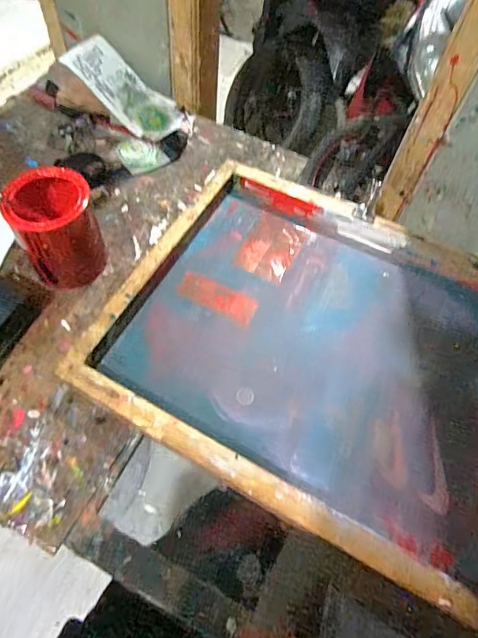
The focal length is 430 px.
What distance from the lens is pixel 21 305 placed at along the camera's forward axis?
0.57 meters

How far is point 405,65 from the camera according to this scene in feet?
3.49

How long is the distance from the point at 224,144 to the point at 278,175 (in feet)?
0.41

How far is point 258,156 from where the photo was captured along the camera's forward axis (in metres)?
0.80

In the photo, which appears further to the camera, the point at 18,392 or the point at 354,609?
the point at 18,392

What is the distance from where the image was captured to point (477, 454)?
1.788 ft

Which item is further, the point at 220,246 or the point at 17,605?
the point at 17,605

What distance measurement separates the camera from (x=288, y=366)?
0.60m

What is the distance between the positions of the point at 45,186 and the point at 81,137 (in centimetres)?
30.7

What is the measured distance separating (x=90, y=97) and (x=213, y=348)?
1.775 ft

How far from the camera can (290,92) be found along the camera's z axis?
5.019 ft

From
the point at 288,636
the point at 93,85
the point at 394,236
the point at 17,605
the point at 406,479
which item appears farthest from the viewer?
the point at 17,605

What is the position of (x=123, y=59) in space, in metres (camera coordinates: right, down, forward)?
(-0.237, -0.536, 0.825)

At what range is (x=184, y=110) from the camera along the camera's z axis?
82.3 centimetres

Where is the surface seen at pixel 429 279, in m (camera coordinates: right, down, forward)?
(0.298, -0.066, 0.677)

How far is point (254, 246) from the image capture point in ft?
2.28

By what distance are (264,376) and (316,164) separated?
45.97 inches

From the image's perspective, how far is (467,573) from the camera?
1.583 ft

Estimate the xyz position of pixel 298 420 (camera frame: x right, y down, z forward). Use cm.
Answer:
(7.4, 12.3, 56.4)

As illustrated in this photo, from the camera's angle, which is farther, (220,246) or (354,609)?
(220,246)

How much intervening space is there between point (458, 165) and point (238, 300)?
1.425 ft

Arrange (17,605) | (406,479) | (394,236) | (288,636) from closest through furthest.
(288,636)
(406,479)
(394,236)
(17,605)

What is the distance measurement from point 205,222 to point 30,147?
38.7cm
